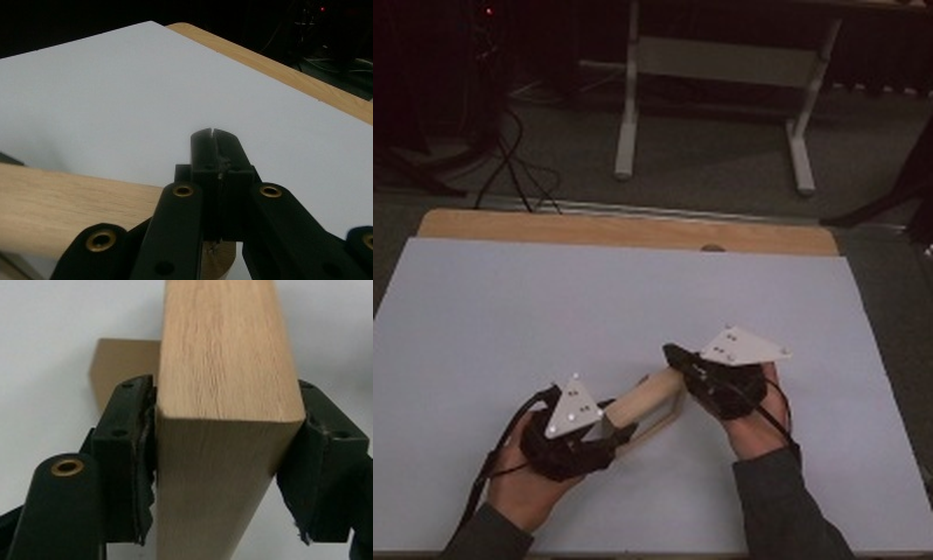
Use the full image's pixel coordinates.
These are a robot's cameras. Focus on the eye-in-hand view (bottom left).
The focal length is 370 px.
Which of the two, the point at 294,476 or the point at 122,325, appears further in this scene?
the point at 122,325

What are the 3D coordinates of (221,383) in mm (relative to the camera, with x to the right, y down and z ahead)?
(6, -6, 65)

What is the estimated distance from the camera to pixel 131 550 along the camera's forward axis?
17.1 centimetres

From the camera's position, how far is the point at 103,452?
2.56 inches

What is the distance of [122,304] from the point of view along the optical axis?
0.271 meters

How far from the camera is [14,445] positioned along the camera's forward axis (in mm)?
199

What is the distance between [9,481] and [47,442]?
27mm

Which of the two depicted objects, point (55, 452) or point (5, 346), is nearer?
point (55, 452)

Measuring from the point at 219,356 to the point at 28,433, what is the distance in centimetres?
16.4

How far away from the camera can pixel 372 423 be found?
21.6cm

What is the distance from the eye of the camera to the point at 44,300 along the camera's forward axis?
0.893ft

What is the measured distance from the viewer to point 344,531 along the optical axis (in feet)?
0.226

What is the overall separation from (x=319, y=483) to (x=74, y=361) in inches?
7.93

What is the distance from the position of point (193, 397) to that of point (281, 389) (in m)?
0.016

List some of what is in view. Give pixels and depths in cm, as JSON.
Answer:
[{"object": "wooden bar", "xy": [225, 361], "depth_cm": 6.9}]

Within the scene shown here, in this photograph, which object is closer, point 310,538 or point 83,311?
point 310,538

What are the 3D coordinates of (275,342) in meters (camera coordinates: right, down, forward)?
(0.018, -0.015, 0.073)

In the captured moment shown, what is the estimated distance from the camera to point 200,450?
0.068 metres
